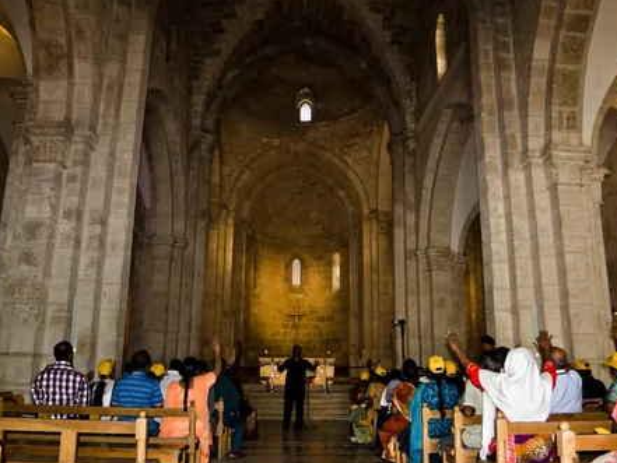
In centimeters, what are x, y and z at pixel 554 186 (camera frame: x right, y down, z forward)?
(419, -76, 972)

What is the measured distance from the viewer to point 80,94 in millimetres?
10238

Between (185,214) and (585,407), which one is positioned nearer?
(585,407)

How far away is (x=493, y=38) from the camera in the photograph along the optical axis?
36.9 ft

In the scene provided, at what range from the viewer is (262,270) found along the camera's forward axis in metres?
28.5

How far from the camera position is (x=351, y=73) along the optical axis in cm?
2052

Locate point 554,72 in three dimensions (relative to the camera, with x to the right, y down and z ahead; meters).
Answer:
(4.33, -2.80, 10.08)

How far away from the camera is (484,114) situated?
10.9 metres

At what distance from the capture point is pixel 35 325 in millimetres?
8863

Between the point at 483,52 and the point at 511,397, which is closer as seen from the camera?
the point at 511,397

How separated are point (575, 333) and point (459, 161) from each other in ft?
26.6

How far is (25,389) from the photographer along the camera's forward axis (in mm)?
8524

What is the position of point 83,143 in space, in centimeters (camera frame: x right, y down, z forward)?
(-389, -152, 1003)

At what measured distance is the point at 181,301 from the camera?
16845 mm

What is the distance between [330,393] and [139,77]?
10.8 m

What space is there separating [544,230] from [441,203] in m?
6.93

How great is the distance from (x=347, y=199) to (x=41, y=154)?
17766mm

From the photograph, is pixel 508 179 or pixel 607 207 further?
pixel 607 207

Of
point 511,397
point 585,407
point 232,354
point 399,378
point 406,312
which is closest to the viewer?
point 511,397

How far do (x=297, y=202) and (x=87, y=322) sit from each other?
1997cm

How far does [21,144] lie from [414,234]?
1064cm

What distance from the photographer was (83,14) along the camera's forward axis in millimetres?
10123

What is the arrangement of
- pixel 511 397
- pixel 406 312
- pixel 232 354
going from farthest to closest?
1. pixel 232 354
2. pixel 406 312
3. pixel 511 397
